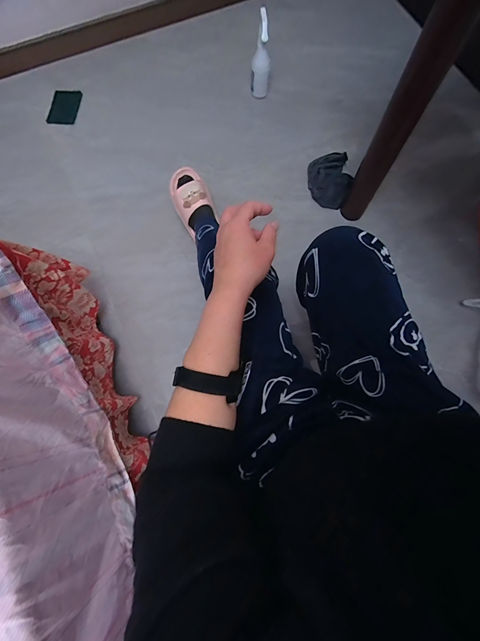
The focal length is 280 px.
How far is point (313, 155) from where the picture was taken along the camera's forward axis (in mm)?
1031

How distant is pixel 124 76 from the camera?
1.070 m

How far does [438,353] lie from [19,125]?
1.646 meters

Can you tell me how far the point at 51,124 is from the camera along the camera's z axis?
3.397 feet

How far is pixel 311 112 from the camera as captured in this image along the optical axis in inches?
44.16

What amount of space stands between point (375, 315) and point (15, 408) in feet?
1.673

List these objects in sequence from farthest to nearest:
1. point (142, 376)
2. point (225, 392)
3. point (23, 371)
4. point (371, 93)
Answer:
1. point (371, 93)
2. point (142, 376)
3. point (23, 371)
4. point (225, 392)

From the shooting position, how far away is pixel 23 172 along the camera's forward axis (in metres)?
1.001

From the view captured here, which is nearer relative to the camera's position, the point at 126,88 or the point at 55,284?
the point at 55,284

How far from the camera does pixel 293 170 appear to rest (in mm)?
996

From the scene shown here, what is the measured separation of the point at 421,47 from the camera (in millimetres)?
506

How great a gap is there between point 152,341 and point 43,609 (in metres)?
0.579

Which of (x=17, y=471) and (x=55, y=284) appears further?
(x=55, y=284)

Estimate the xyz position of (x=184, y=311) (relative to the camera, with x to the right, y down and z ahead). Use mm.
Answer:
(-168, -26, 848)

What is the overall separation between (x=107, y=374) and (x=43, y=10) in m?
1.364

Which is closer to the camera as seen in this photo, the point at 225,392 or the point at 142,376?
the point at 225,392

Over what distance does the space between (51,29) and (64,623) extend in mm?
1714

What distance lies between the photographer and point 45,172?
3.252 feet

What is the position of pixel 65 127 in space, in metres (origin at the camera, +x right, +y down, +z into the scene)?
(-0.639, -0.705, 1.031)

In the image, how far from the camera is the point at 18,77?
1.113 m

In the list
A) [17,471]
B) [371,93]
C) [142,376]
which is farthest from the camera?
[371,93]

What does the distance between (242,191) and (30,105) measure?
2.887ft

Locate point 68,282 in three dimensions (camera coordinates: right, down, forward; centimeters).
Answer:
(-38.6, -8.6, 63.5)
